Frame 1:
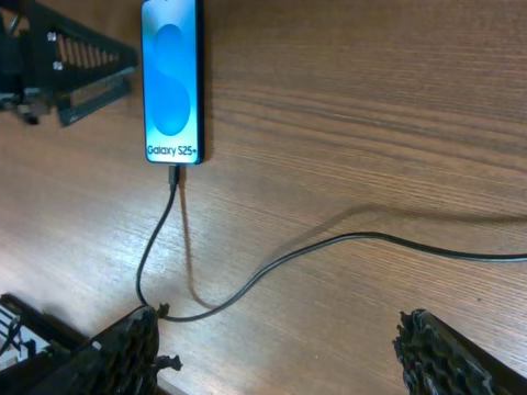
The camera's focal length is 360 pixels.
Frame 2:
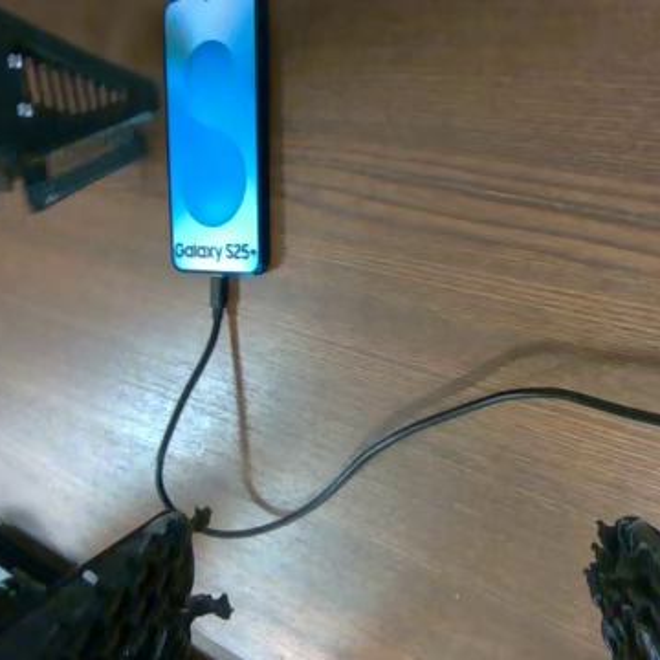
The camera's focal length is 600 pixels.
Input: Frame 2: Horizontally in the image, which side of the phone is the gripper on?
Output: right
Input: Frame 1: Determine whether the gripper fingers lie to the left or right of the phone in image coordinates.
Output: right
